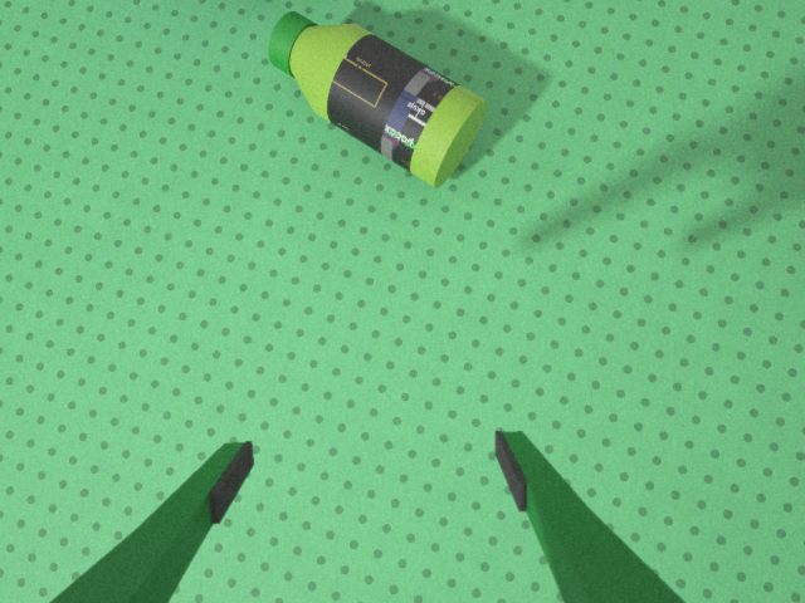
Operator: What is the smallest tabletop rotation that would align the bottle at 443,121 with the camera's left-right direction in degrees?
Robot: 34
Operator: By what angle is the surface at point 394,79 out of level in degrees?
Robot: 0
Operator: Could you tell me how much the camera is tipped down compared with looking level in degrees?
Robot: 81
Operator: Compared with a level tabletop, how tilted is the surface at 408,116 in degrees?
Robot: 26
